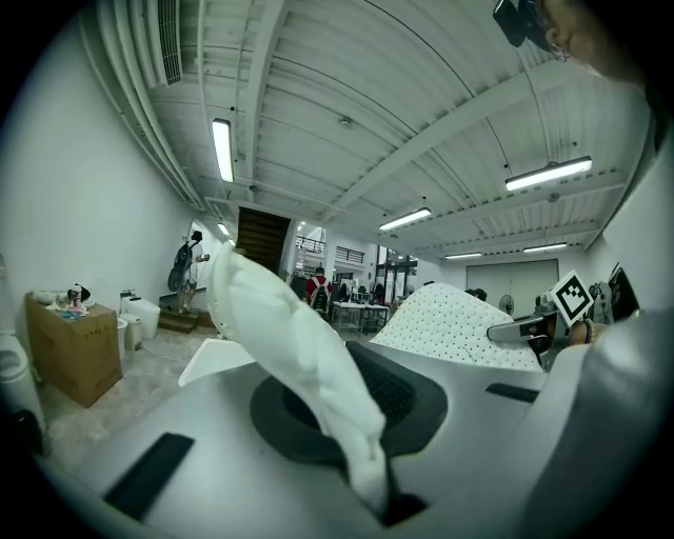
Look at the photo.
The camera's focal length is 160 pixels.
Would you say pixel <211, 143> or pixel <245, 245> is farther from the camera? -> pixel <245, 245>
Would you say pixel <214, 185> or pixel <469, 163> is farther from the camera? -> pixel <214, 185>
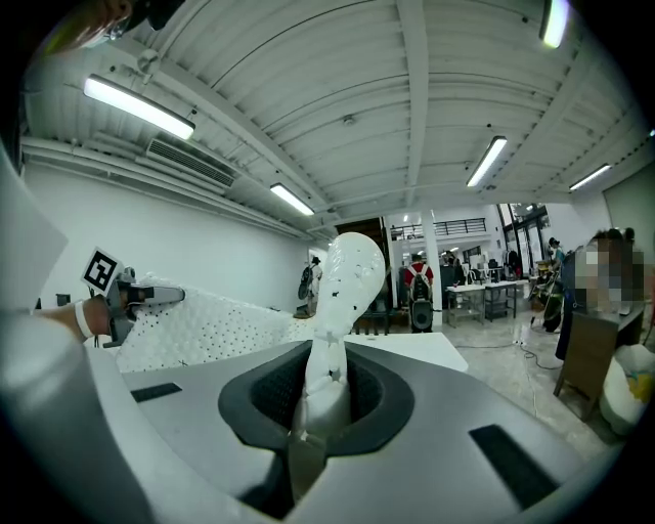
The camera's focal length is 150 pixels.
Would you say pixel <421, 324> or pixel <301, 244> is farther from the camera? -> pixel <301, 244>
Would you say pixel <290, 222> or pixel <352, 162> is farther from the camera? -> pixel <290, 222>
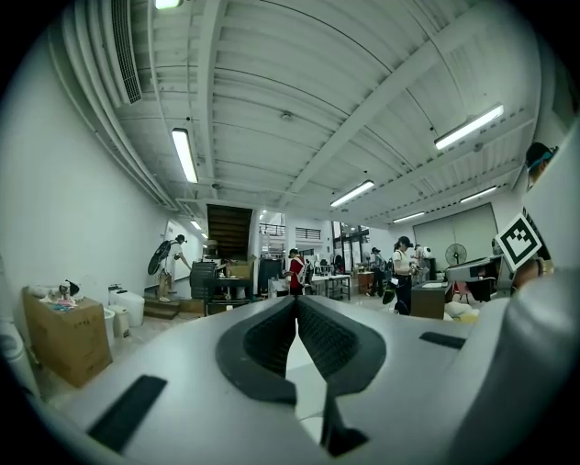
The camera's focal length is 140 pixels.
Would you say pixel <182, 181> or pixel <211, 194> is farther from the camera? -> pixel <211, 194>
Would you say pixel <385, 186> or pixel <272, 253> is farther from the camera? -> pixel <272, 253>
